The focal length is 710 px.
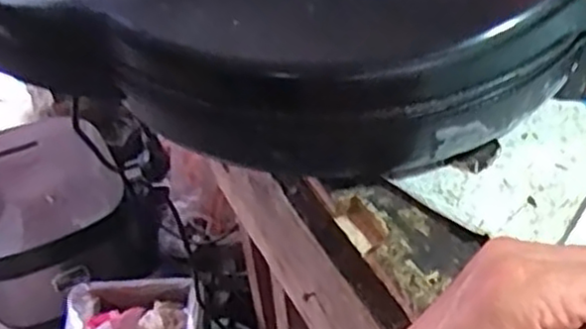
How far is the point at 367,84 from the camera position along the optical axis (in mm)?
337

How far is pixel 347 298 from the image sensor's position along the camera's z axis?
17.94 inches

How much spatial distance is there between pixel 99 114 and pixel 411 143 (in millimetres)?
1068

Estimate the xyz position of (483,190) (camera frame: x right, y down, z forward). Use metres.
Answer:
(0.107, 0.015, 0.385)

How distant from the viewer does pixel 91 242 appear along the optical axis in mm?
1188

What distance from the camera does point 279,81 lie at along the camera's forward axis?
0.349 metres

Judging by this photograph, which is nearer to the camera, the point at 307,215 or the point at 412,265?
the point at 412,265

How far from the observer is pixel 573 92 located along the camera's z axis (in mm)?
429

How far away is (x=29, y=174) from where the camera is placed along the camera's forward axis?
50.55 inches

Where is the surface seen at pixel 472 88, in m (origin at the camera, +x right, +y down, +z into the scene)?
(0.091, -0.038, 0.347)

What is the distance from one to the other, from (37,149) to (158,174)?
589 millimetres

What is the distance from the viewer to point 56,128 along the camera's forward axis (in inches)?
50.98

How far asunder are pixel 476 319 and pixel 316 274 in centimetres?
25.4

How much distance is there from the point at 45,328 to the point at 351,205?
95.0cm

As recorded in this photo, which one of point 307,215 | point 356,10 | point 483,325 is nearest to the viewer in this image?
point 483,325

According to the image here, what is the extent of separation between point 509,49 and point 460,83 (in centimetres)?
3.1

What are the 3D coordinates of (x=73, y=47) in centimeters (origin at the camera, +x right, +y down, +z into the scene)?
(-11.3, -6.3, 40.8)

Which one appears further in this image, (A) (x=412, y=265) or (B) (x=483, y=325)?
(A) (x=412, y=265)

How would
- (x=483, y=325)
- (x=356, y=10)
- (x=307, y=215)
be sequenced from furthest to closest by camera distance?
(x=307, y=215) > (x=356, y=10) > (x=483, y=325)

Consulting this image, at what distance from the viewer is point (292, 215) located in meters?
0.488

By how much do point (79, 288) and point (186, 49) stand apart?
0.821m

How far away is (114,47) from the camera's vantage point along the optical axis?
1.300 ft
